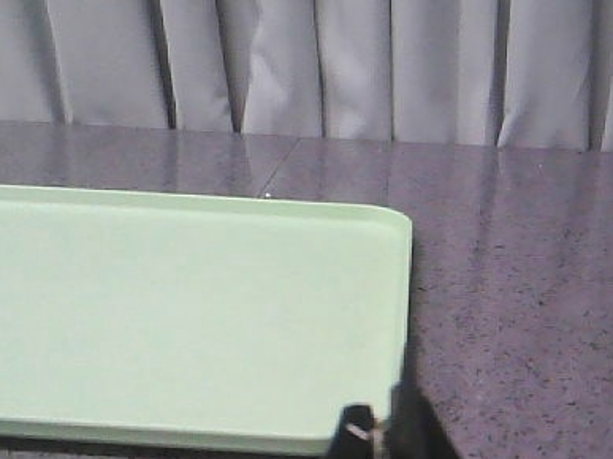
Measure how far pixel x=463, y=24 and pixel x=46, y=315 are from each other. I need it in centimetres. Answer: Roughly 45.8 cm.
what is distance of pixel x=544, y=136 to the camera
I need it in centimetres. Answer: Looks like 71.0 cm.
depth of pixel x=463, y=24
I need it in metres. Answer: Somewhere near 0.687 m.
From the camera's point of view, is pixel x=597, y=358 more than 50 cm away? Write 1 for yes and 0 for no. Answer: 0
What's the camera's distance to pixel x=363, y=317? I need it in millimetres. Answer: I'd say 382 mm.
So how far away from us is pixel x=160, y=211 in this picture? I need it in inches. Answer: 20.7 in, roughly.
